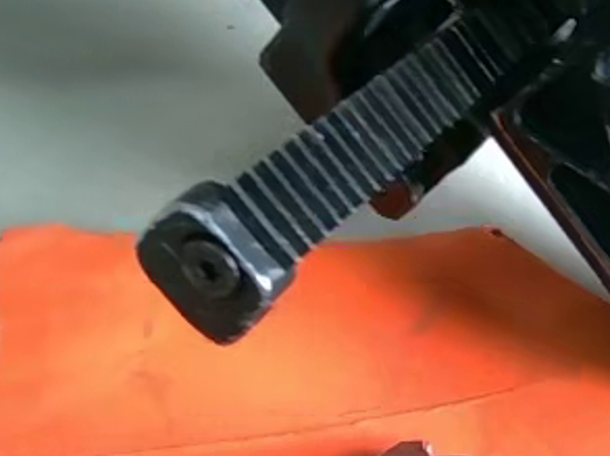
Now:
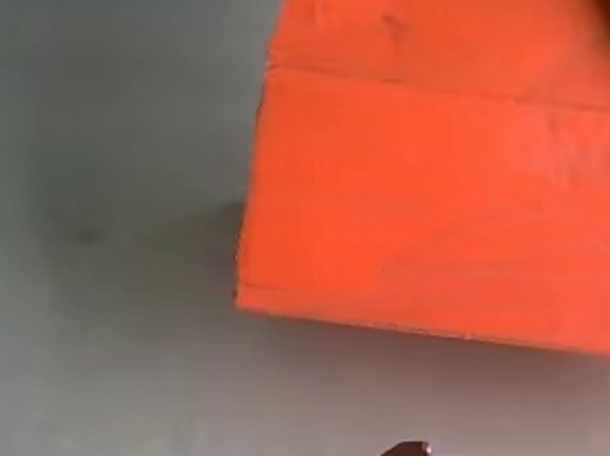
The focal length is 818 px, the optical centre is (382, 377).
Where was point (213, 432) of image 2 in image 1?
out of view
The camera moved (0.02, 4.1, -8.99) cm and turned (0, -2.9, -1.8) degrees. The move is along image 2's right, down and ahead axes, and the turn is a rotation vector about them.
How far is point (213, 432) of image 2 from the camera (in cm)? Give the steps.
In image 1: out of view, so can't triangulate
Estimated depth ≈ 16.6 cm
